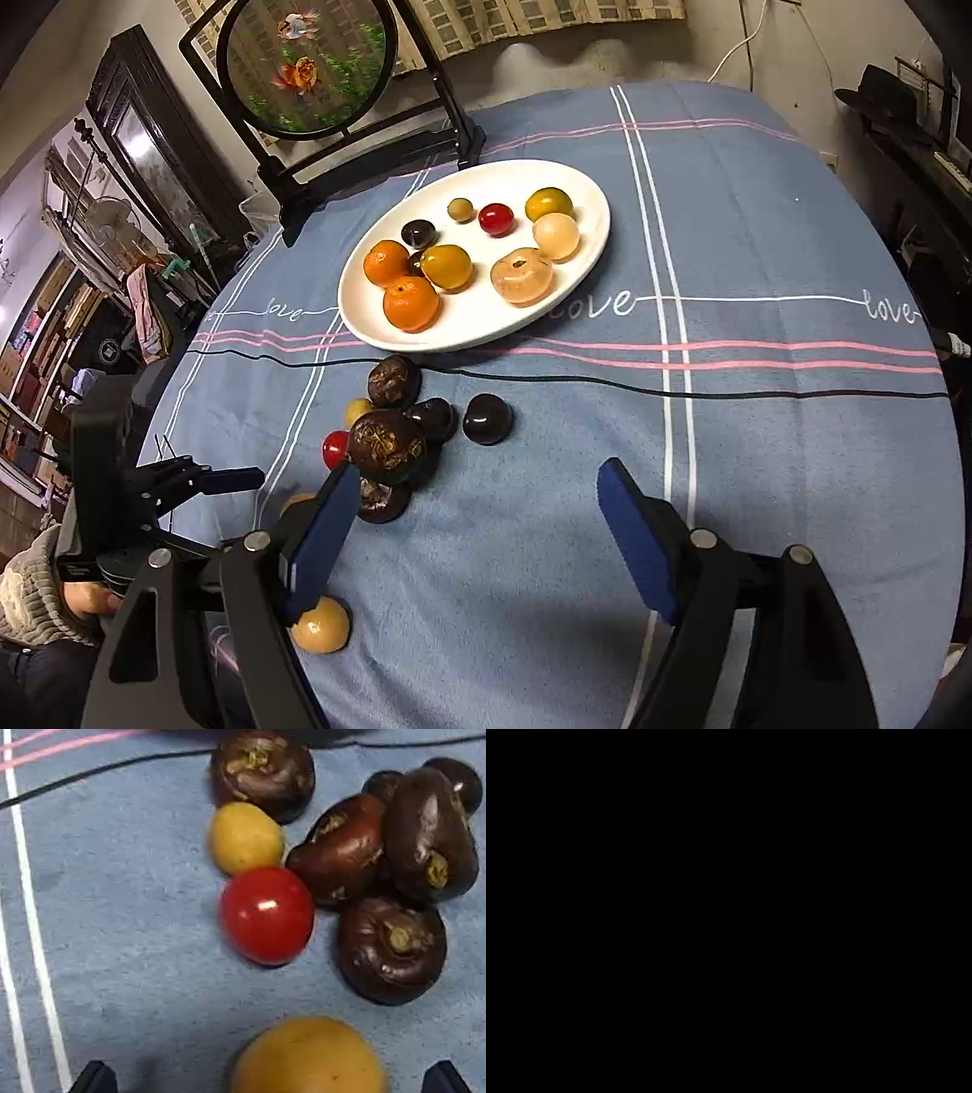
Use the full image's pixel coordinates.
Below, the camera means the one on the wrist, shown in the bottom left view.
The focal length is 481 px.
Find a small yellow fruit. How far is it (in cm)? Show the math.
Position in the image: (243, 837)
Edges: (209, 845), (280, 827)
Span in pixels = √((280 − 209)² + (845 − 827)²) = 73 px
Actual span ≈ 2.6 cm
Distance from the camera = focal length × actual span / span in pixels = 481 × 2.6 / 73 = 17.1 cm
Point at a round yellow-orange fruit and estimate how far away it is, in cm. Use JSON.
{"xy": [307, 1091], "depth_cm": 12.0}
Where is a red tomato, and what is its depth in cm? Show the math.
Position in the image: (266, 912)
Edges: (232, 876), (300, 952)
Span in pixels = √((300 − 232)² + (952 − 876)²) = 102 px
Actual span ≈ 3.3 cm
Distance from the camera = focal length × actual span / span in pixels = 481 × 3.3 / 102 = 15.6 cm
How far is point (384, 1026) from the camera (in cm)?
16.0
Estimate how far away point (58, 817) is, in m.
0.175
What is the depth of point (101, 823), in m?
0.177
